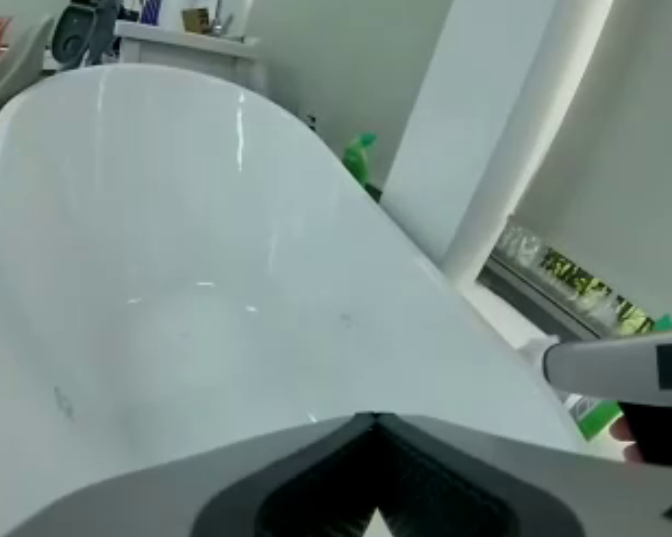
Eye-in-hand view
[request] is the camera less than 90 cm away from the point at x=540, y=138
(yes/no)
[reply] Yes.
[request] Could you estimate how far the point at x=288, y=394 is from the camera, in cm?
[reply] Roughly 72.1 cm.
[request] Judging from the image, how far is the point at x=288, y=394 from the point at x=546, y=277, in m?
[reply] Roughly 0.764 m.
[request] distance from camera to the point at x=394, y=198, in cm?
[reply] Roughly 65.8 cm.
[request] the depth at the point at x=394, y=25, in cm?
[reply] Roughly 79.1 cm.
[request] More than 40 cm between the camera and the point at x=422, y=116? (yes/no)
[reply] Yes.
